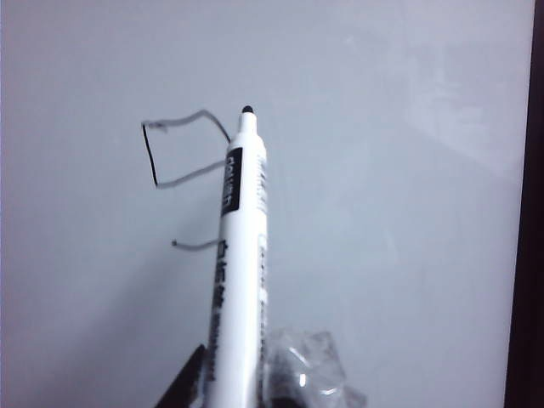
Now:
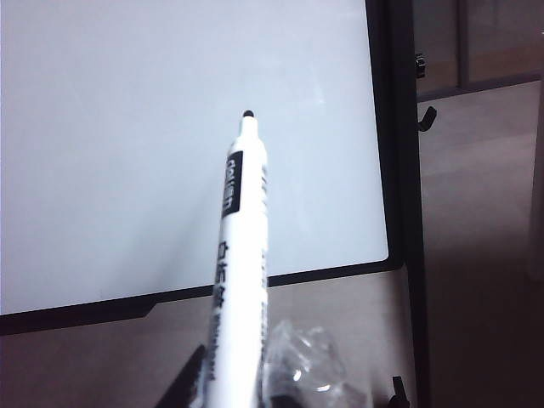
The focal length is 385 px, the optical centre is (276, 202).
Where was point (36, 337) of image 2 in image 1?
out of view
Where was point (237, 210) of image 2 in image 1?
moved
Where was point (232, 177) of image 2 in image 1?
moved
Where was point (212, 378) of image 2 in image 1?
on the gripper
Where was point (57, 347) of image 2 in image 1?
out of view
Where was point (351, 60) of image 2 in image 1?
[491, 371]
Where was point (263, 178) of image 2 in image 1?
moved
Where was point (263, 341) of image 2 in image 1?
on the gripper
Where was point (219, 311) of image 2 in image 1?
on the gripper
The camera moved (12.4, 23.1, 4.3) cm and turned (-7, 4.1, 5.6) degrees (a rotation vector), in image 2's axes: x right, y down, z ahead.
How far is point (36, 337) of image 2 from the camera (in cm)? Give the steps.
In image 1: out of view, so can't triangulate
Depth ≈ 160.0 cm
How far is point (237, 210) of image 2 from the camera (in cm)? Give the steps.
In image 1: it moved, so can't triangulate
Depth ≈ 11.6 cm
